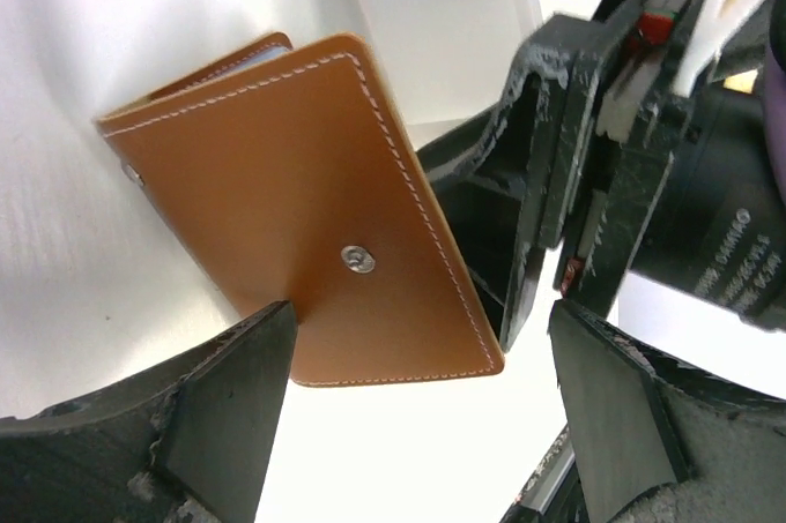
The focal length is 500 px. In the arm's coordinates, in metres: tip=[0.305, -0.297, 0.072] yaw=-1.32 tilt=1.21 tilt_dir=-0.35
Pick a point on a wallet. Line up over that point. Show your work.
Wallet: pixel (262, 147)
Where the gripper would land: (276, 298)
Offset right in the image ≈ -0.049 m
Offset up in the image ≈ 0.042 m
Image right, in the arm's axes = (cos(yaw), sin(yaw)) = (cos(-1.32), sin(-1.32)) = (0.248, -0.969)
Image up, in the arm's axes = (-sin(yaw), cos(yaw)) = (0.969, 0.248)
Move = offset right × image right + offset up × image up = -0.049 × (0.248, -0.969) + 0.042 × (0.969, 0.248) = (0.029, 0.058) m
New position = tip + move = (0.305, -0.297) + (0.029, 0.058) = (0.334, -0.239) m
Distance to move = √(0.029² + 0.058²) = 0.065 m
Already lined up (within 0.02 m)? 0.065 ≥ 0.02, so no
